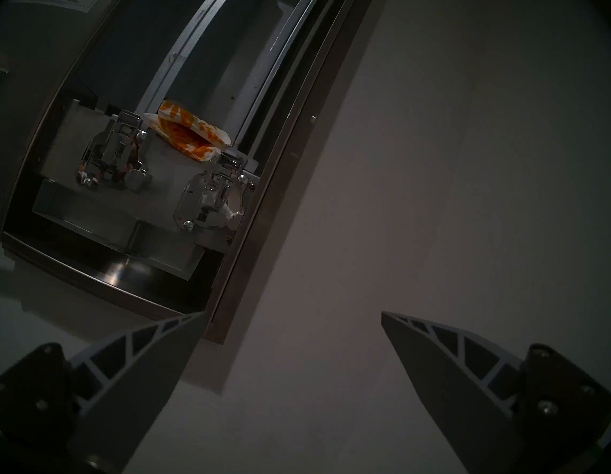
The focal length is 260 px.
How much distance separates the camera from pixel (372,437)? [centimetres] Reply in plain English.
The distance from the camera to pixel (372,437) is 38.9 centimetres.
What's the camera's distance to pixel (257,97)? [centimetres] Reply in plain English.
In this image, the depth of pixel (257,97) is roughly 32.1 centimetres.
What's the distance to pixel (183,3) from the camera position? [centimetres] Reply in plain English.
Measured from the camera, pixel (183,3) is 31.3 centimetres away.
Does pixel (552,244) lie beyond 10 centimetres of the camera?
yes
